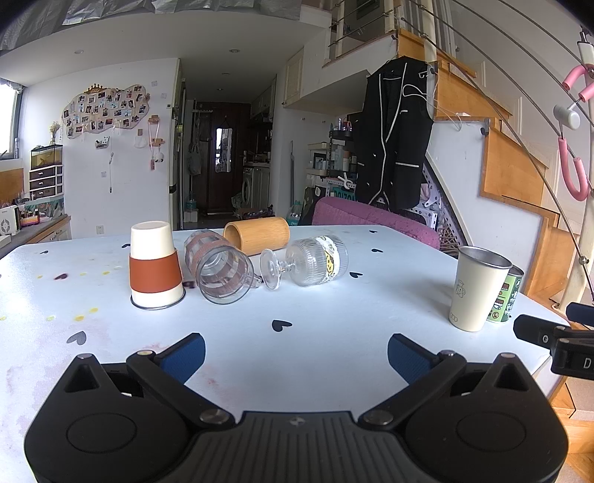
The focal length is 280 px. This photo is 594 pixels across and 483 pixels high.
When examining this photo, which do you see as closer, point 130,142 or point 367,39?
point 367,39

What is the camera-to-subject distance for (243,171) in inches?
163.63

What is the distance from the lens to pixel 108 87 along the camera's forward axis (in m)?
1.654

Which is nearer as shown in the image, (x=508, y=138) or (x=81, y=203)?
(x=508, y=138)

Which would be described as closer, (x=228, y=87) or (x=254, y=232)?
(x=254, y=232)

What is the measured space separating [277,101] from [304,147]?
58.9 centimetres

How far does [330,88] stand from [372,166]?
0.846 m

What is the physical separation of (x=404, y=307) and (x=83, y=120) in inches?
111.93

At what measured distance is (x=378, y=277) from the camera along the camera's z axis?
486mm

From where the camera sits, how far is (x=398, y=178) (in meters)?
0.961

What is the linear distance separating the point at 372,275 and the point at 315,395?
30.8cm

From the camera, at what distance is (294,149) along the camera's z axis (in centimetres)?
241.0

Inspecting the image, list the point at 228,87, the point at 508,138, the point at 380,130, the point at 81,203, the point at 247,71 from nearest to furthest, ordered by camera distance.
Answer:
the point at 508,138 < the point at 380,130 < the point at 81,203 < the point at 247,71 < the point at 228,87

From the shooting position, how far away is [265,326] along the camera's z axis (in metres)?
0.319

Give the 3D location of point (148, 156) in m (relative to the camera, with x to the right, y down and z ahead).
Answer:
(-1.320, -1.015, 2.072)

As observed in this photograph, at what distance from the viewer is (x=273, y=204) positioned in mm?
2786

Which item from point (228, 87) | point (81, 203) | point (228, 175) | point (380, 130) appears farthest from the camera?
point (228, 175)

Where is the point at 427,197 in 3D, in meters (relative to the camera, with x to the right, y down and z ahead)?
(0.486, -0.270, 0.917)

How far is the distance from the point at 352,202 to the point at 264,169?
91.91 inches

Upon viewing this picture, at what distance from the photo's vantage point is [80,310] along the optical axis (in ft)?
0.958

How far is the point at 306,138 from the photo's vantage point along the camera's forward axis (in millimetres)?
2417

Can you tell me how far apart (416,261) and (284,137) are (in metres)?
2.204

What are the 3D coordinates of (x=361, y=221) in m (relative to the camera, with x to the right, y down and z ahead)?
(0.254, -0.193, 1.058)
